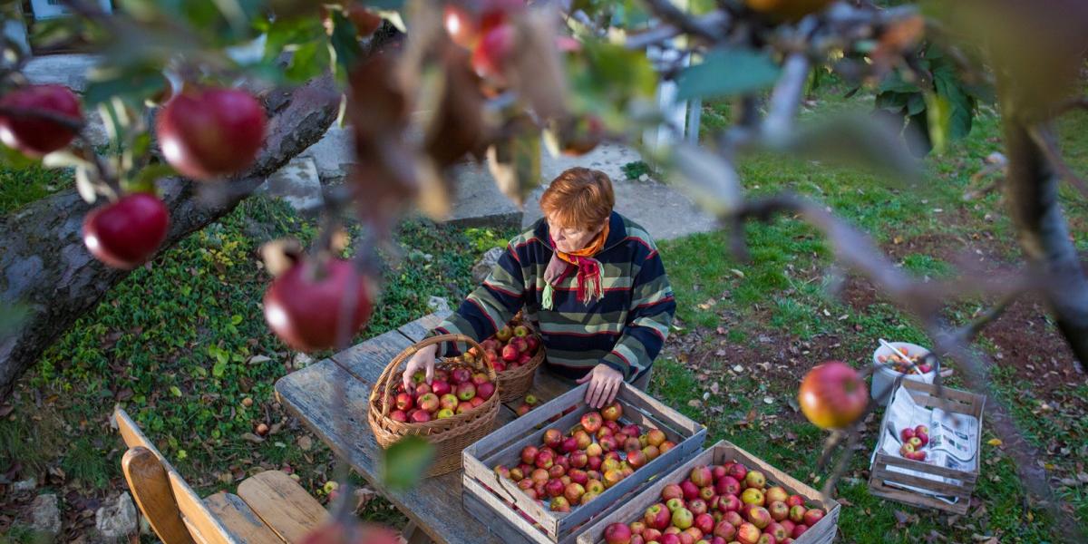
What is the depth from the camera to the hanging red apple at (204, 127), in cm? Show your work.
Edge pixels: (155, 131), (266, 131)
Physical size across the line of sight ≈ 8.1 cm
Apparent size = 266 - 155 = 111 px
Focal length ≈ 810 px
Distance from the camera = focal length * physical size / apparent size = 810 * 8.1 / 111 = 59.1 cm
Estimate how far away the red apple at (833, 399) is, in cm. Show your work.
Edge pixels: (797, 395), (869, 395)
Physical size across the line of sight ≈ 8.4 cm
Apparent size = 869 - 797 = 72 px
Distance from the camera = focal length * physical size / apparent size = 810 * 8.4 / 72 = 94.5 cm
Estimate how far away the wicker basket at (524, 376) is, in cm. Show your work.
Edge pixels: (498, 384), (544, 356)
Physical size across the line of sight ≈ 19.3 cm
Apparent size = sqrt((544 - 498)^2 + (384 - 356)^2) = 54 px
Distance from the camera = focal length * physical size / apparent size = 810 * 19.3 / 54 = 289.5 cm
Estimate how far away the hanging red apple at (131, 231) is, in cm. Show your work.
Edge pixels: (82, 228), (168, 228)
Physical size across the line of sight ≈ 7.4 cm
Apparent size = 168 - 82 = 86 px
Distance from the camera = focal length * physical size / apparent size = 810 * 7.4 / 86 = 69.7 cm
